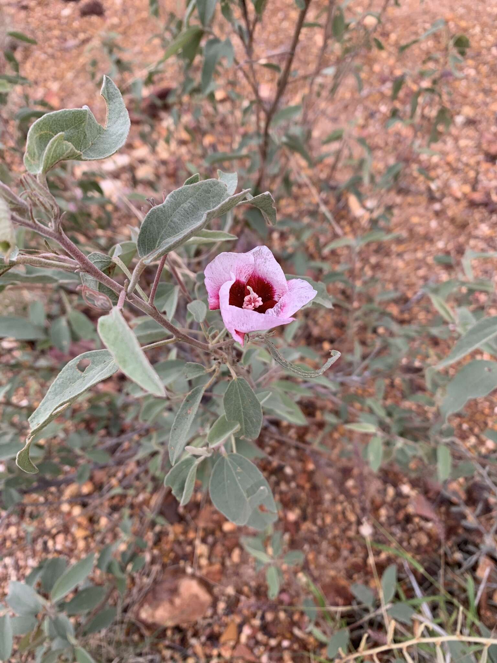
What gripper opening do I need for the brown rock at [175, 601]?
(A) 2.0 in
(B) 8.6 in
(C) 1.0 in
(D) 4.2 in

A

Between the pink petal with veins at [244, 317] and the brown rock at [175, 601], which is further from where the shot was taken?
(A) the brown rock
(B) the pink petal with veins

A

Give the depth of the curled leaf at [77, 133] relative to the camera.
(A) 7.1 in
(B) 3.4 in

A

